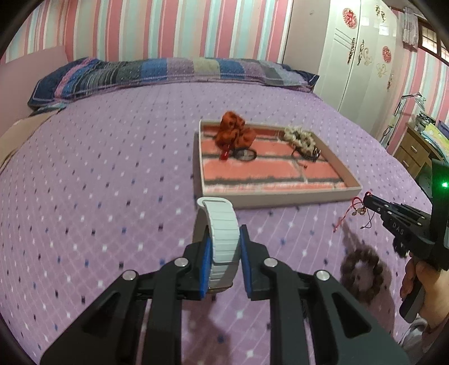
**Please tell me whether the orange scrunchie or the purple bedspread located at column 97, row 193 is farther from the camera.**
the orange scrunchie

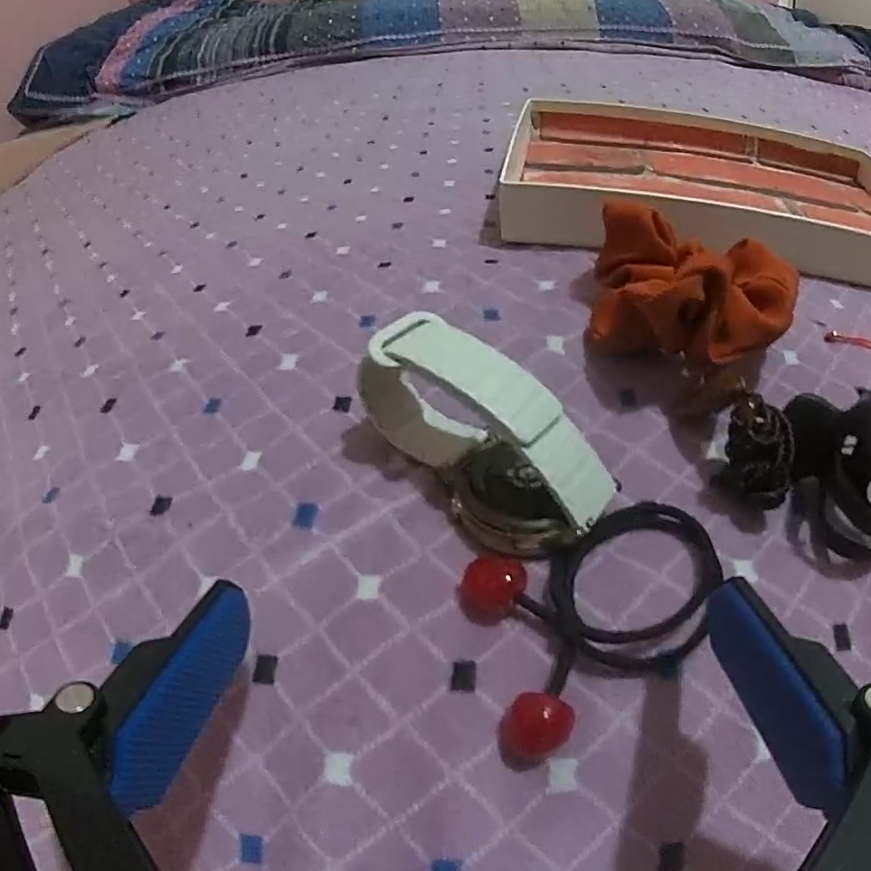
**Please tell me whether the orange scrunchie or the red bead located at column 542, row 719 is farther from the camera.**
the orange scrunchie

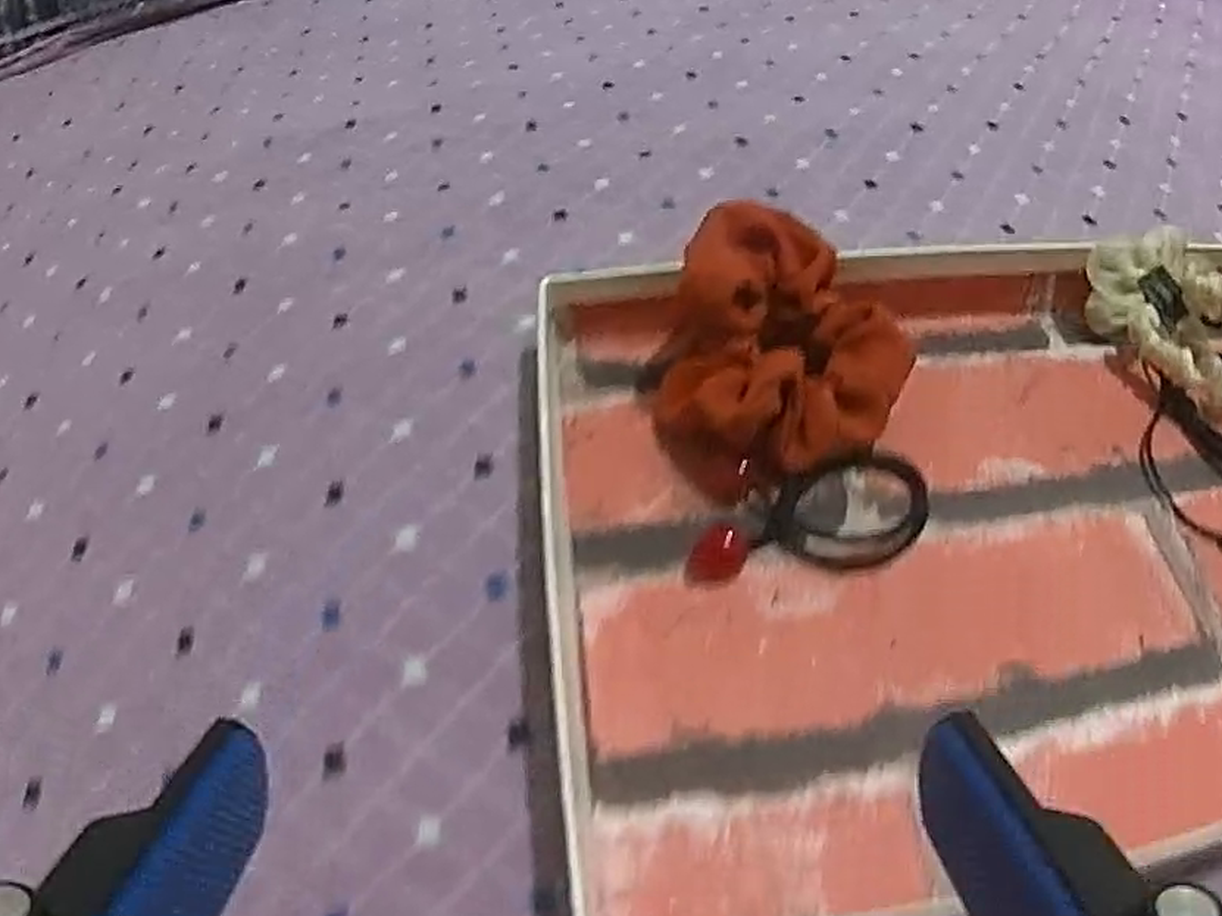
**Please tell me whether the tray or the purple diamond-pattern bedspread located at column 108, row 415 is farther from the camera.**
the purple diamond-pattern bedspread

